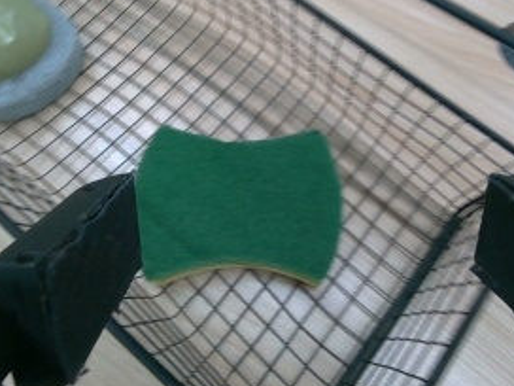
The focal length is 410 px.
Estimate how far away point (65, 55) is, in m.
0.23
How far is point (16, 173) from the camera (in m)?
0.23
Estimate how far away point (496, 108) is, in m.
0.25
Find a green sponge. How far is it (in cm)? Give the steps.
Pixel: (239, 199)
Edge pixels: (238, 266), (239, 141)
Apparent span = √((239 - 238)² + (266 - 141)²) = 125 px
True span ≈ 6.1 cm
Distance from the camera = focal length · true span / apparent span = 410 · 6.1 / 125 = 20.0 cm
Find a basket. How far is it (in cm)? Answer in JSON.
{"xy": [222, 61], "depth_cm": 25.9}
